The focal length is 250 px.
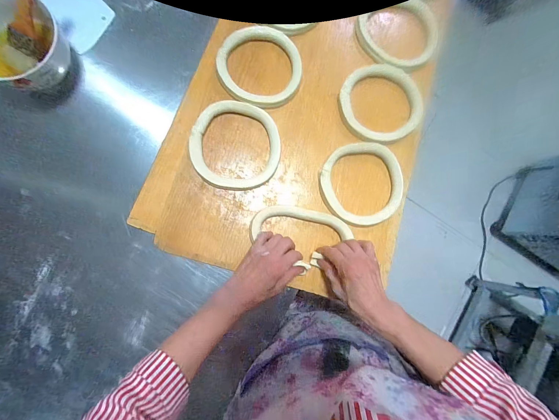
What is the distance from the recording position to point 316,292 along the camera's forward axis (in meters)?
0.449

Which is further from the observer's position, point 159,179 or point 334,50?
point 334,50

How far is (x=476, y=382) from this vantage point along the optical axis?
0.287 m

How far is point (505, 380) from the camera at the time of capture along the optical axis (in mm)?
286

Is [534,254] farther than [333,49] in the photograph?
Yes

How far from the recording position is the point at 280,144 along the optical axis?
47.0 centimetres

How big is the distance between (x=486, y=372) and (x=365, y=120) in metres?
0.444

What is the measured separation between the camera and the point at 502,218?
56.31 inches

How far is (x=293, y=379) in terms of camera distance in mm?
338

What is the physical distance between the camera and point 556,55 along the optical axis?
1.137 meters

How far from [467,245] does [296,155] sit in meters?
1.415

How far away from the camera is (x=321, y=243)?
0.461 meters

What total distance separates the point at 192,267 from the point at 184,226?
0.073 metres

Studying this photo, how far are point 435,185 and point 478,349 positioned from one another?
914 mm

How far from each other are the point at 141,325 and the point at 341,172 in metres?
0.447

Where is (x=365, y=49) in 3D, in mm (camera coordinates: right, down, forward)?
(178, -331, 523)

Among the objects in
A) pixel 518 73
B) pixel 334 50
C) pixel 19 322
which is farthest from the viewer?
pixel 518 73

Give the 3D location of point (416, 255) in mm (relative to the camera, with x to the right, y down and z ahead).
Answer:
(853, 283, 1581)

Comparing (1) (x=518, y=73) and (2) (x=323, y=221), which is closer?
(2) (x=323, y=221)

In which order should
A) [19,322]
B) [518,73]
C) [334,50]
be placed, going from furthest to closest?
[518,73] > [334,50] > [19,322]

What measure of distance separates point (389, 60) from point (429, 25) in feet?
0.431

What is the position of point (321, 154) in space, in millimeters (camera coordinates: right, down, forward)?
(79, -105, 481)

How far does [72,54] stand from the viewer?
1.533 feet
